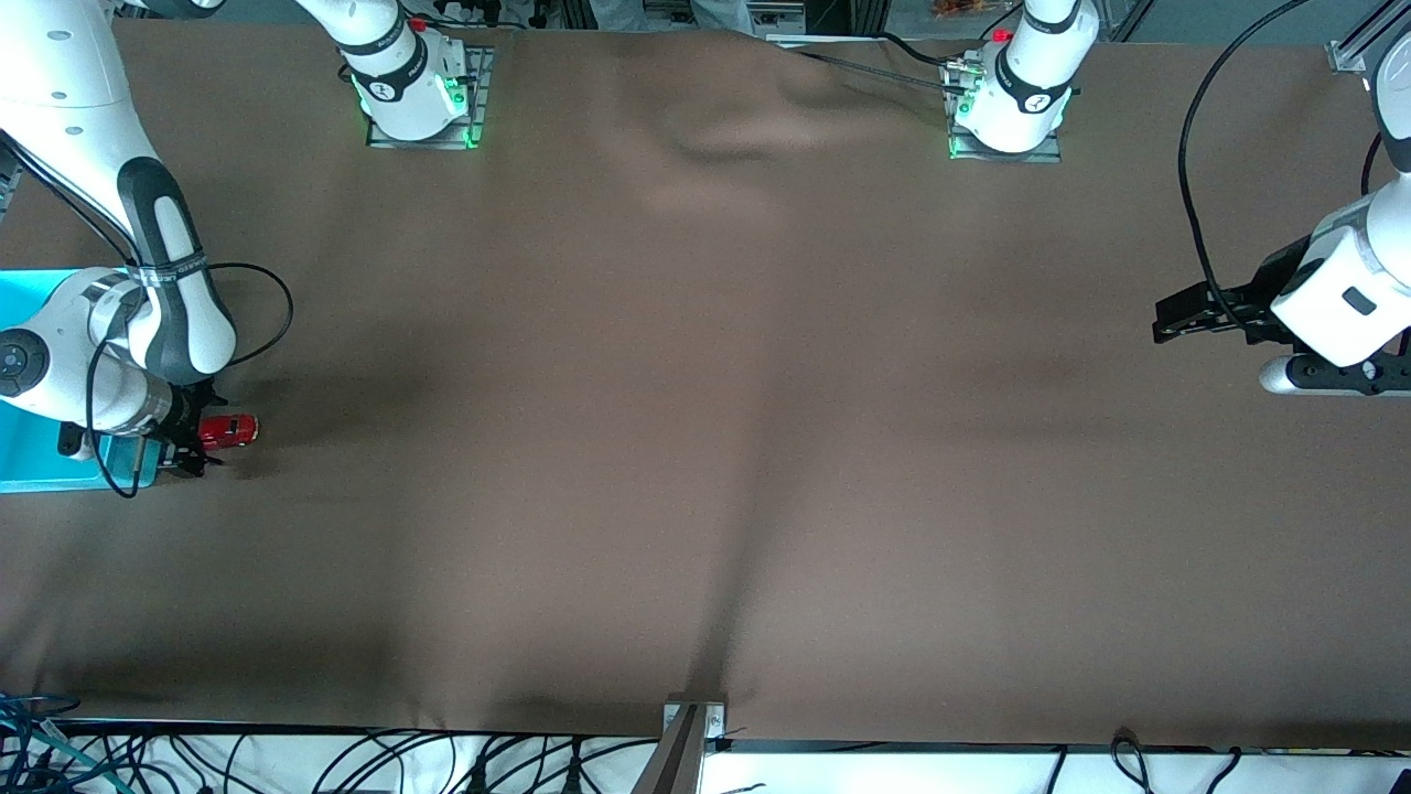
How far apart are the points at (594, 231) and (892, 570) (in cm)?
71.3
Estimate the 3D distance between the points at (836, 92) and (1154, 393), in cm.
72.4
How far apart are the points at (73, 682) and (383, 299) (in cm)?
66.6
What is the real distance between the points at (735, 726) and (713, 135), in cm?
93.7
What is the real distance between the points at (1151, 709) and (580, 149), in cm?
121.2
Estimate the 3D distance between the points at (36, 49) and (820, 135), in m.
1.011
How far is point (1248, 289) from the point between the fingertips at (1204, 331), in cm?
11.4
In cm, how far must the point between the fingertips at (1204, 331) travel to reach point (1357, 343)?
21.4
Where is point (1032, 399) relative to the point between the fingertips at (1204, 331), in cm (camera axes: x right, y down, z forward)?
2.2, 6.7, 41.1
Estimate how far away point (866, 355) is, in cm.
112.6
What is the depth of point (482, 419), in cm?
109.4
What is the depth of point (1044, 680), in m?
0.977
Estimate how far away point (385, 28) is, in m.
1.069
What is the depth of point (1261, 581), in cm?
102.0
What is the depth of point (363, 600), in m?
1.008
